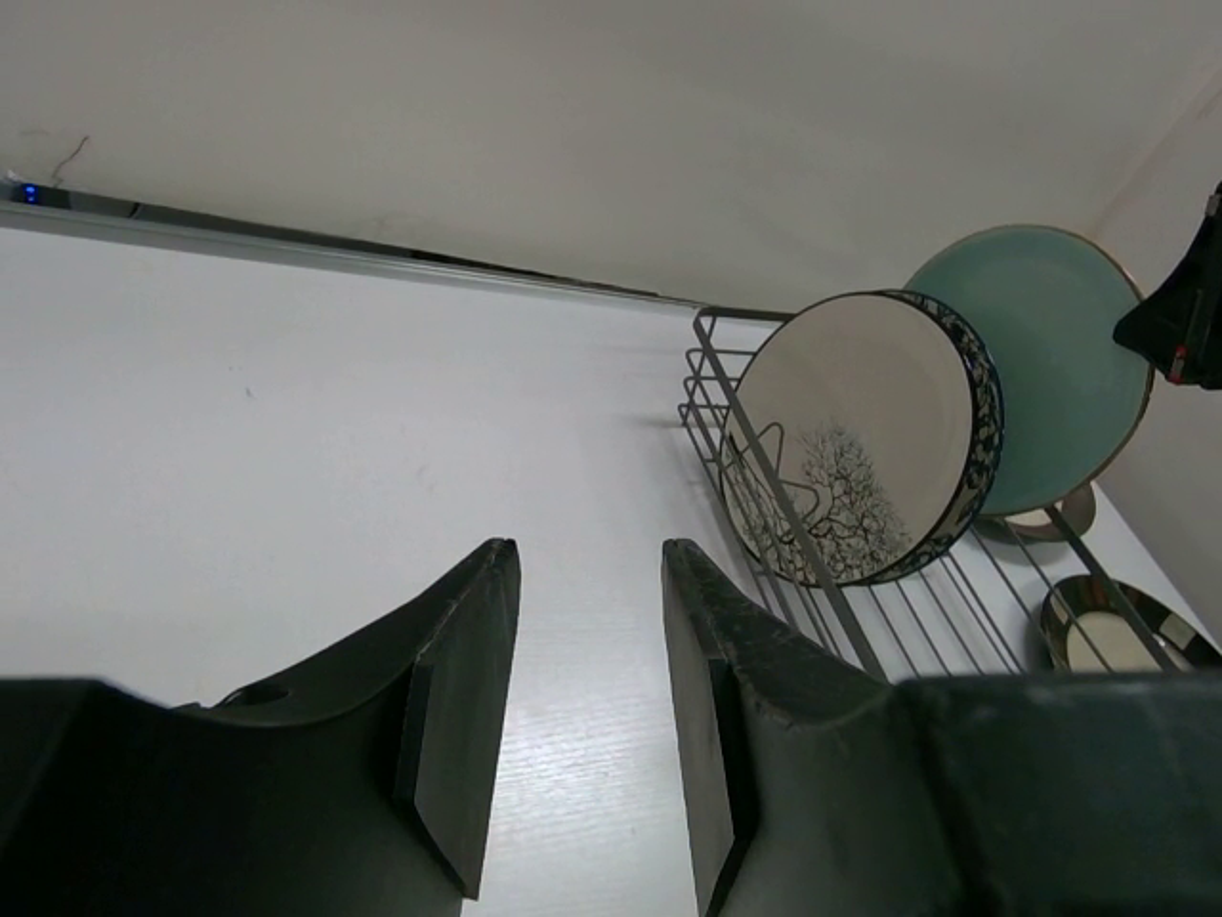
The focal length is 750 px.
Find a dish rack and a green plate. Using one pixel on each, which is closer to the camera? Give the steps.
Dish rack: at (961, 616), depth: about 61.6 cm
Green plate: at (1037, 291), depth: about 48.5 cm
Comparison: 48.5 < 61.6
Answer: green plate
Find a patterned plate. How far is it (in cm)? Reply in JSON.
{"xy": [871, 392], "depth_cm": 50.8}
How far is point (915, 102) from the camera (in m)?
0.693
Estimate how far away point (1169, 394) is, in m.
0.806
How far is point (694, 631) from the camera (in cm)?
9.5
